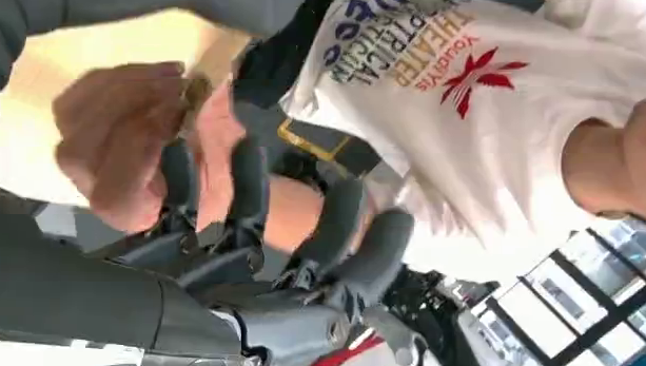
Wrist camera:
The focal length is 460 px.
- is pixel (285, 87) closer than 1 foot to the camera
- No.
- Give me the direct distance from pixel (450, 316) to pixel (439, 286). Measure in feet.
- 0.6 feet.
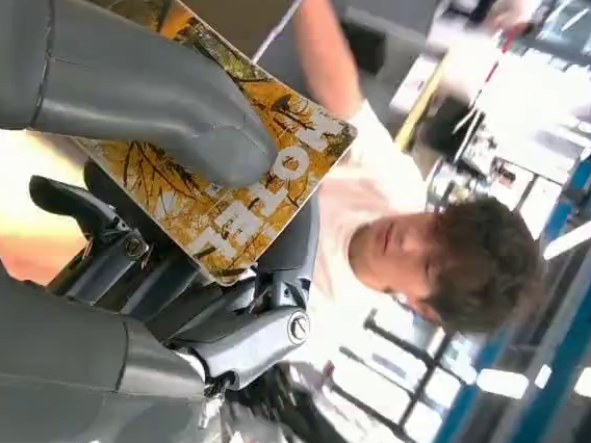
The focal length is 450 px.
- is pixel (284, 9) closer than 2 feet to the camera
- Yes.
- Give me the direct distance from pixel (284, 9) to pixel (454, 148). Measure in feet.
- 9.7 feet.
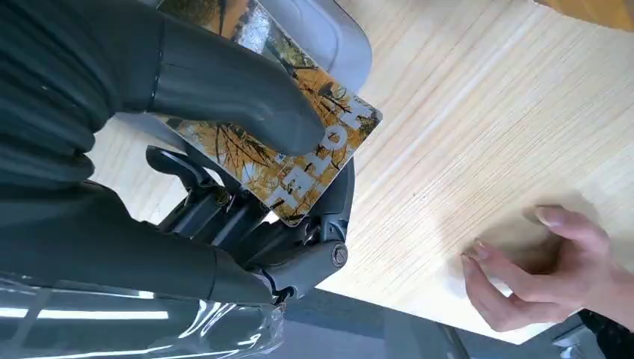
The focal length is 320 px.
- is pixel (611, 226) closer than 2 feet to the camera
- Yes.
- Give me the direct distance from pixel (412, 176) to pixel (569, 343). Measure in feet.
- 10.2 feet.
